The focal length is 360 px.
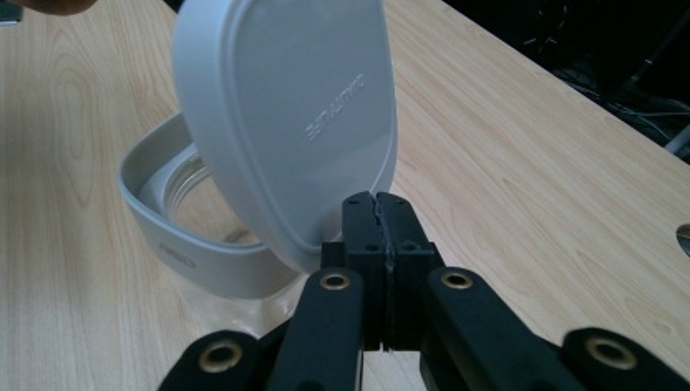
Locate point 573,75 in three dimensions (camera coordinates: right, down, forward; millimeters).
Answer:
(1105, -583, 1745)

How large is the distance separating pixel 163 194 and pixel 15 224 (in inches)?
6.20

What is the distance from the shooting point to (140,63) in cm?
34.8

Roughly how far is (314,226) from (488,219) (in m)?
0.20

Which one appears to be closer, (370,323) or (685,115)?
(370,323)

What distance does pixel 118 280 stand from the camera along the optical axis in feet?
0.69

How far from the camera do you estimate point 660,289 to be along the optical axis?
0.24m

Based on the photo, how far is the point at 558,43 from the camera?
1.69m

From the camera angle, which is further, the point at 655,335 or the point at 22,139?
the point at 22,139

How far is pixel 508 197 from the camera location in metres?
0.29

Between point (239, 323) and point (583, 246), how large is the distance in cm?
24.3

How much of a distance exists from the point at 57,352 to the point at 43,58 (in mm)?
293

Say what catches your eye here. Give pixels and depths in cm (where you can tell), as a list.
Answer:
- light wooden counter [521,164]: 31.2 cm
- grey rounded collar [170,239]: 12.2 cm
- pale-grey rounded plastic lid [287,123]

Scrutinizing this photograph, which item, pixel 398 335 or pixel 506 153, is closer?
pixel 398 335

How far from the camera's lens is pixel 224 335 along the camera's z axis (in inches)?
2.36

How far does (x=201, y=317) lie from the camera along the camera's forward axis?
201mm

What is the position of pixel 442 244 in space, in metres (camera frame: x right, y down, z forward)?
(0.067, 0.034, 0.250)

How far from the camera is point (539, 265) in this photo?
24.7cm
